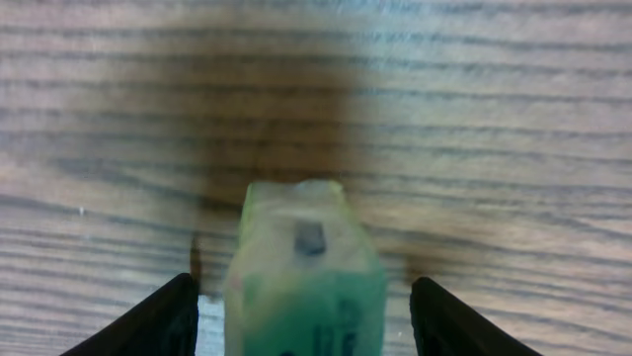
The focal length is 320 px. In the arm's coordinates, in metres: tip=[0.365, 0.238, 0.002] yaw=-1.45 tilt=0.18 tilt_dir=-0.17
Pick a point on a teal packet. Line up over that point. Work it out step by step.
Teal packet: pixel (306, 282)
Spot straight below the gripper: (312, 294)
Offset right in the picture ≈ -0.002 m
Offset up in the picture ≈ 0.014 m
Picture right, in the arm's axes = (cos(yaw), sin(yaw)) = (cos(-1.45), sin(-1.45)) = (0.121, -0.993)
Picture up, in the arm's axes = (-sin(yaw), cos(yaw)) = (0.993, 0.121)
Move = offset right * picture right + offset up * picture up = -0.002 * (0.121, -0.993) + 0.014 * (0.993, 0.121) = (0.014, 0.004) m
Target = tip + move = (0.365, 0.238) + (0.014, 0.004) = (0.379, 0.242) m
Distance to move = sqrt(0.014^2 + 0.004^2) = 0.015 m
Lined up before moving (within 0.02 m)? 0.015 < 0.02, so yes
